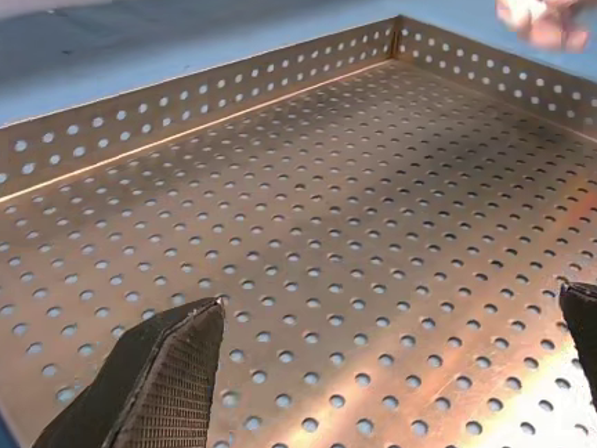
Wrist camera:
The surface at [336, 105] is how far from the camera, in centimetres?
42
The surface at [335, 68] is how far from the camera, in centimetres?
45
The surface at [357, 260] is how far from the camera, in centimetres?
28
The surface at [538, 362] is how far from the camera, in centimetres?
23
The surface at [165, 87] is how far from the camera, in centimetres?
35
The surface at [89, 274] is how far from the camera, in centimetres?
27
